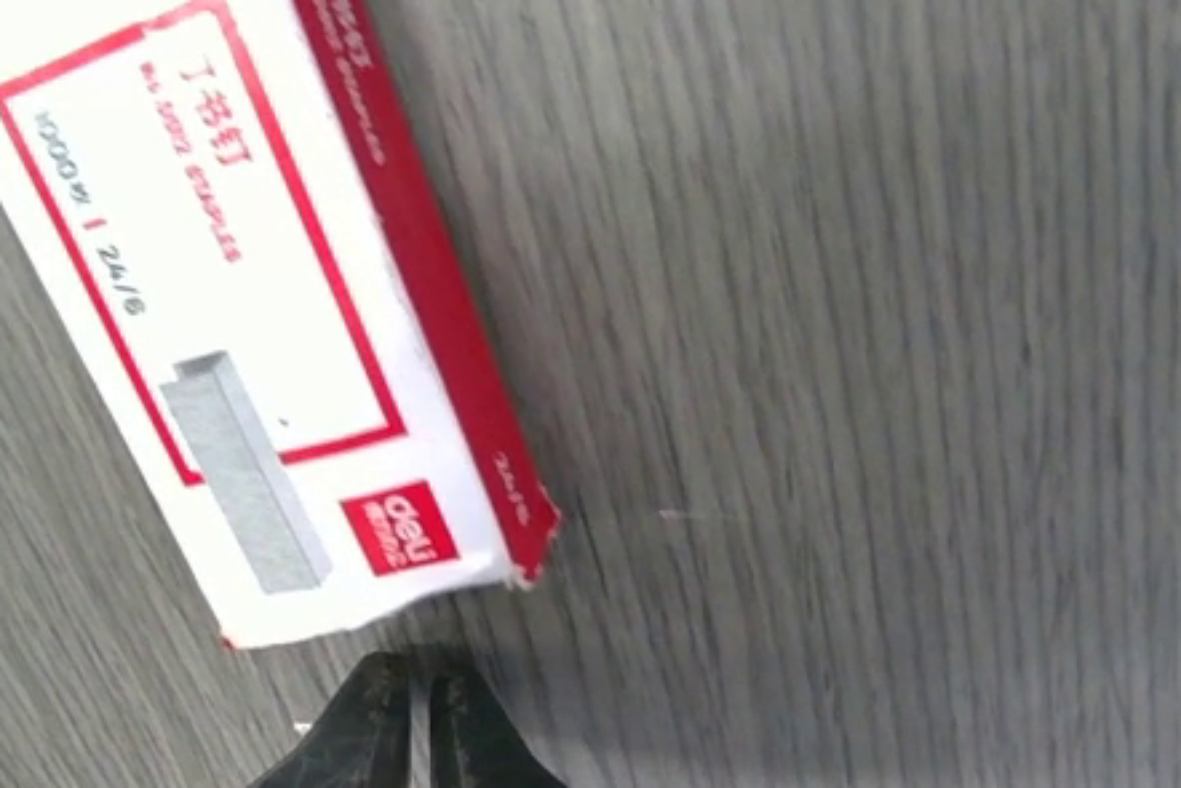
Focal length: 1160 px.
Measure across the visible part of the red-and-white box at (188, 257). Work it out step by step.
Real span ~ 3.9 cm
Edges: (58, 305), (424, 171)
Apparent span = sqrt((424 - 58)**2 + (305 - 171)**2) = 390 px
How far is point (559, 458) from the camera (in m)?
0.128
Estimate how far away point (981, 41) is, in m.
0.097
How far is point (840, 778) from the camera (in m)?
0.142
